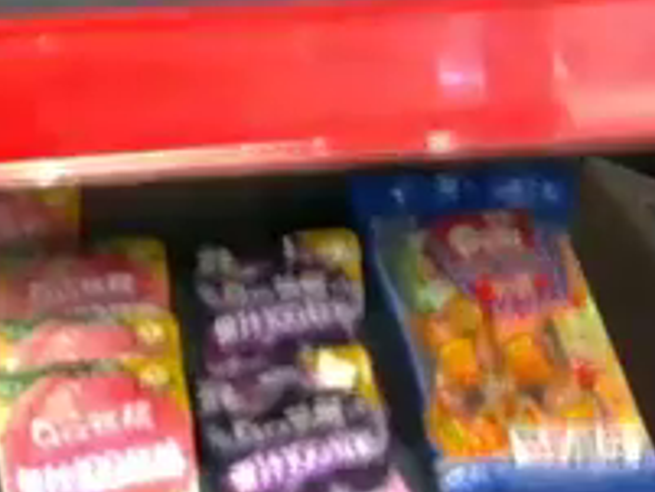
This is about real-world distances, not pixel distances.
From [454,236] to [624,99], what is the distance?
0.441 metres

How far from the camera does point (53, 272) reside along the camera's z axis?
0.676 m

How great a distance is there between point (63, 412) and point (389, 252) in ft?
0.791

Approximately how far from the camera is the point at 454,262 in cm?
72.2

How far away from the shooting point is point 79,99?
247 millimetres

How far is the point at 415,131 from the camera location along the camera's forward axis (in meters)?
0.280

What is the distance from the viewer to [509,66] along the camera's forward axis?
11.09 inches

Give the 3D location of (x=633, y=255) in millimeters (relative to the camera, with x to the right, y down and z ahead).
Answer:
(32, 1, 126)

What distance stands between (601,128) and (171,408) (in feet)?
1.209

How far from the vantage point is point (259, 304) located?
27.34 inches

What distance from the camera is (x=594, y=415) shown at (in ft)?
2.221

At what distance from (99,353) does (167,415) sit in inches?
2.21

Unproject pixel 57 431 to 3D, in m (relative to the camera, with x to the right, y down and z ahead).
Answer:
(-0.149, 0.105, 0.583)

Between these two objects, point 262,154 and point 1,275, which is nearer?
point 262,154

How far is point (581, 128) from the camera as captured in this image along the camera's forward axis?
0.296 m

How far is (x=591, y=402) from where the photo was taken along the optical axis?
68.3 cm

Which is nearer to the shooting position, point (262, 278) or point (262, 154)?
point (262, 154)

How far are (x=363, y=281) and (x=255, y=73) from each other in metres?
0.469

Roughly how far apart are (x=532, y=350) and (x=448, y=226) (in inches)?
3.93

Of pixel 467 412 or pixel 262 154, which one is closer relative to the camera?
pixel 262 154

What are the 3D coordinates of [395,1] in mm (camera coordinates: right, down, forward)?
(15, -58, 267)
